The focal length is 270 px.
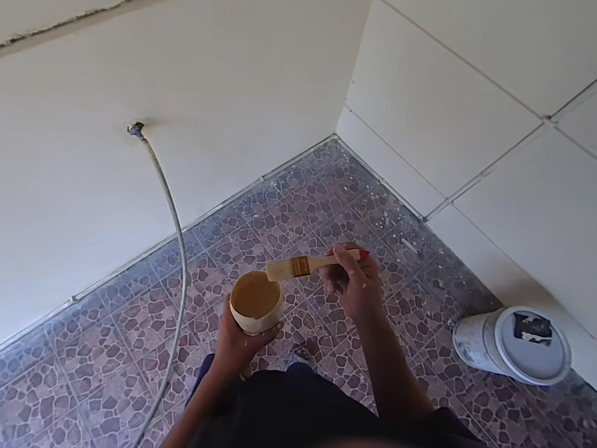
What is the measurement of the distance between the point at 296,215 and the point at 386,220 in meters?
0.579

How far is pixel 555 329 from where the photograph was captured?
117.8 centimetres

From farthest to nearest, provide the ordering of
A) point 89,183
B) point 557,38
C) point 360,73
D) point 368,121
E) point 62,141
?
point 368,121, point 360,73, point 89,183, point 62,141, point 557,38

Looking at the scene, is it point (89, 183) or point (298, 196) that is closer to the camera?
point (89, 183)

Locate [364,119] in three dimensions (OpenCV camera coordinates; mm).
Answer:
(417, -657, 1709)

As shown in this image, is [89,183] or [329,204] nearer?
[89,183]

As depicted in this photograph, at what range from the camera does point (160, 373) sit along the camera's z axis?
1393 millimetres

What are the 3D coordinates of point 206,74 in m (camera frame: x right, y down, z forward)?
(-0.482, -0.782, 1.420)

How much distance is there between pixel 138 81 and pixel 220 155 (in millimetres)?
521

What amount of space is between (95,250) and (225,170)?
0.826 metres

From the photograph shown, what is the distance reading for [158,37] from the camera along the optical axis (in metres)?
1.367

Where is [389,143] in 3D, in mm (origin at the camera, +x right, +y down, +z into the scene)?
(565, -497, 1690)

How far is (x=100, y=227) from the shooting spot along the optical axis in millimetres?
1452

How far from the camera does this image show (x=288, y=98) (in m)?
1.626

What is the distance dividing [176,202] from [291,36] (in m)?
1.090

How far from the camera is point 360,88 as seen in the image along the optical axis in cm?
159.7

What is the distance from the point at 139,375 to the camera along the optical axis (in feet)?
4.542

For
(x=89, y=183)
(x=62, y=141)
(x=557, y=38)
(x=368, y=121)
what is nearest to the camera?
(x=557, y=38)

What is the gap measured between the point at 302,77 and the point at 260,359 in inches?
61.70

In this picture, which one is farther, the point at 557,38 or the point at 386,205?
the point at 386,205

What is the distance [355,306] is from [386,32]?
1.443m

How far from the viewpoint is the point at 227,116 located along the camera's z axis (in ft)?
5.134

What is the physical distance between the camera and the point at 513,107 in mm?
1079
